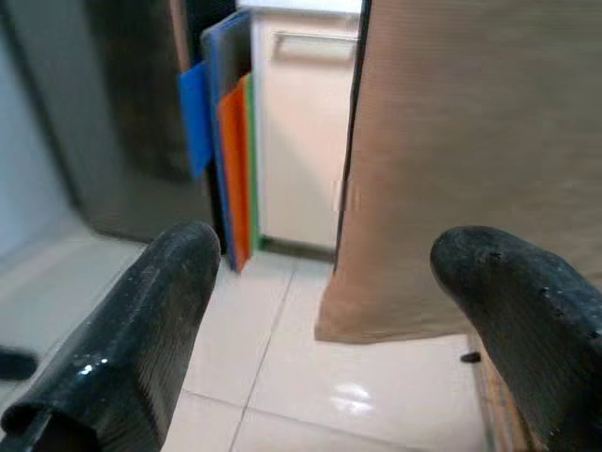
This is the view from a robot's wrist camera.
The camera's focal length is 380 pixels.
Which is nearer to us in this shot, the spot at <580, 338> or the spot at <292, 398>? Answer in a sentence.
Between the spot at <292, 398> and the spot at <580, 338>, the nearer to the camera turns out to be the spot at <580, 338>.
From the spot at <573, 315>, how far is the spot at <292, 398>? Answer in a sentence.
The distance from the spot at <573, 315> to the spot at <292, 398> is 87.6cm.
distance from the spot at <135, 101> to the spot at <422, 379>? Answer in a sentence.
The vector from the spot at <135, 101> to the spot at <422, 379> has a length of 95.2cm.
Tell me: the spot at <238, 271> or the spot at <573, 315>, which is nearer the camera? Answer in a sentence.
Depth-wise, of the spot at <238, 271> and the spot at <573, 315>, the nearer is the spot at <573, 315>.
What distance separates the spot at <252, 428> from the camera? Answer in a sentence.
The spot at <252, 428> lies at roughly 80.1cm from the camera.
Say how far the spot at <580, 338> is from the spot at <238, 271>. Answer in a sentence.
The actual distance between the spot at <580, 338> and the spot at <238, 271> is close to 111.7cm.
